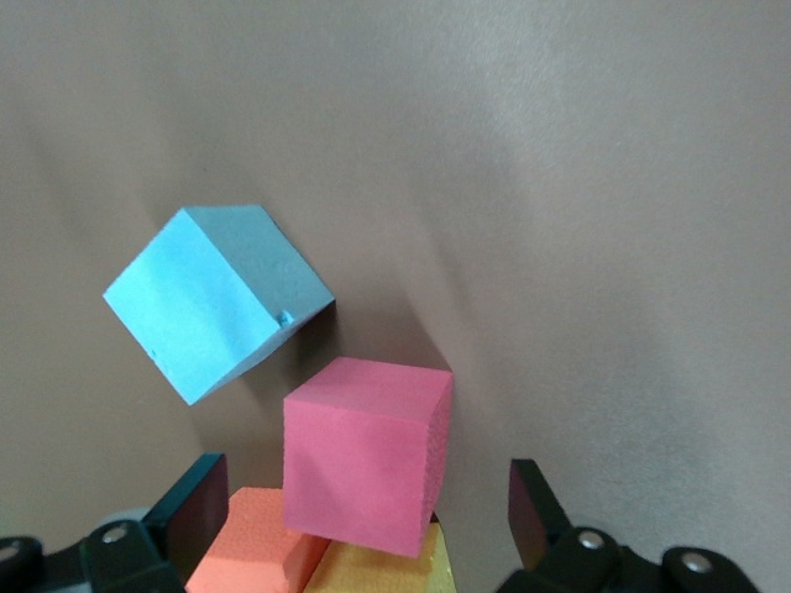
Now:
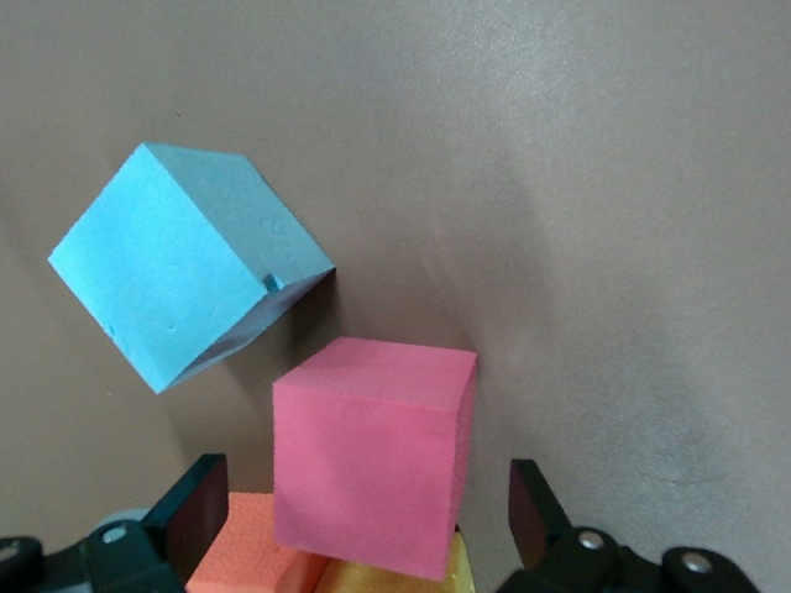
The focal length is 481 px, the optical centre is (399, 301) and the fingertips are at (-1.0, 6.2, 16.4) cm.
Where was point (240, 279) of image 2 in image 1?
[258, 316]
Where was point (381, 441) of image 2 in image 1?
[369, 446]
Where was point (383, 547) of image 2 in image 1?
[370, 532]
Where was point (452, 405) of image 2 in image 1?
[427, 418]
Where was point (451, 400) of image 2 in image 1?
[426, 414]
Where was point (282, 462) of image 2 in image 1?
[290, 462]
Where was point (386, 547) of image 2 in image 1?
[372, 532]
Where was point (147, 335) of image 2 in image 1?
[183, 358]
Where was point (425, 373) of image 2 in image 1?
[407, 390]
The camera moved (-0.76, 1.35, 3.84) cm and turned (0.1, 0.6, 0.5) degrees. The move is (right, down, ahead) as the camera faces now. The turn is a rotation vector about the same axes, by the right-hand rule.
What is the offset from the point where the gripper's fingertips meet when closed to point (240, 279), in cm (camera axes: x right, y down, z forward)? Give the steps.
Match in image 1: (258, 316)
Lens distortion: small
Corrected for the turn = (258, 316) rotated by (-0.1, -0.6, -0.5) degrees = (253, 318)
Shift in y = 318 - 279 = 39 px
Pixels from centre = 318 - 301 = 17 px
Depth = (focal length * move down - pixels from centre * move ahead) / shift = (481 * 1.35 - 17 * 3.84) / 39 = (649.35 - 65.28) / 39 = 584.07 / 39 = 15.0 cm
Right of the camera = (x - centre x) * depth / focal length = (240 - 399) * 15.0 / 481 = -5.0 cm
Down from the camera = (y - centre y) * depth / focal length = (279 - 301) * 15.0 / 481 = -0.7 cm
Offset = (right, down, depth) - fingertips = (-5.0, -0.7, 15.0) - (-1.0, 6.2, 16.4) = (-4.0, -6.9, -1.4) cm
If I closed now, would that point be between the fingertips? no
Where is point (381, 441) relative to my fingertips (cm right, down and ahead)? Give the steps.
Match in image 1: (369, 446)
Lens distortion: small
Corrected for the turn = (369, 446) rotated by (-0.1, -0.6, -0.5) degrees = (365, 447)
Shift in x = 365 - 381 = -16 px
Pixels from centre = 365 - 399 = -34 px
Depth = (focal length * move right - pixels from centre * move ahead) / shift = (481 * (-0.76) - (-34) * 3.84) / (-16) = (-365.56 - (-130.56)) / (-16) = -235 / (-16) = 14.7 cm
Right of the camera = (x - centre x) * depth / focal length = (381 - 399) * 14.7 / 481 = -0.6 cm
Down from the camera = (y - centre y) * depth / focal length = (441 - 301) * 14.7 / 481 = 4.3 cm
Offset = (right, down, depth) - fingertips = (-0.6, 4.3, 14.7) - (-1.0, 6.2, 16.4) = (0.4, -1.9, -1.7) cm
If I closed now, would that point be between the fingertips? no
